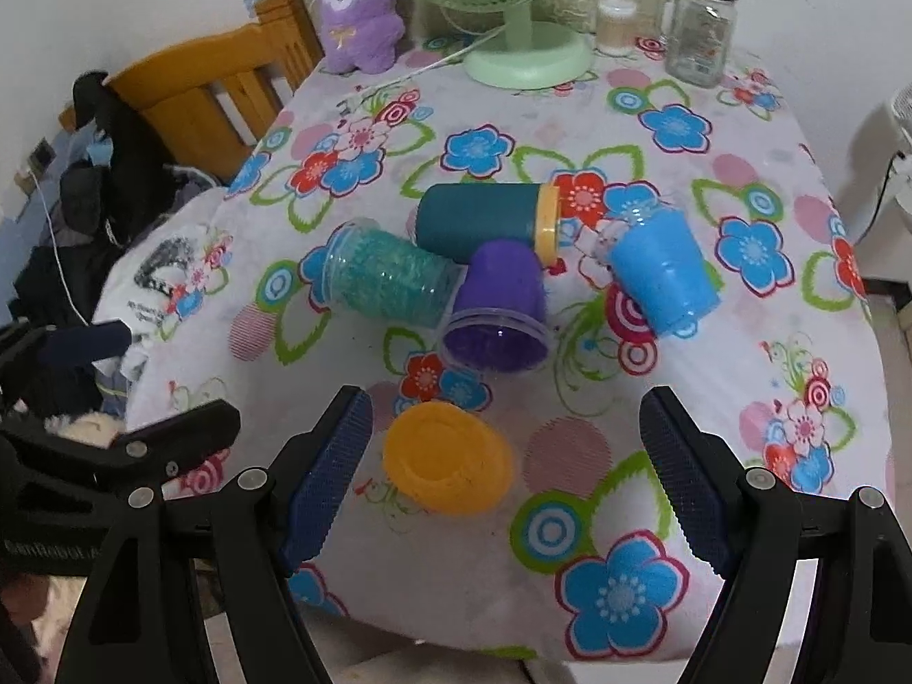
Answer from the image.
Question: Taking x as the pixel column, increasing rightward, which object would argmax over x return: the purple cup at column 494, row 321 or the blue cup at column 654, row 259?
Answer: the blue cup

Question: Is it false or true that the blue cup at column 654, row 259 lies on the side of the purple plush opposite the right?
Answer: false

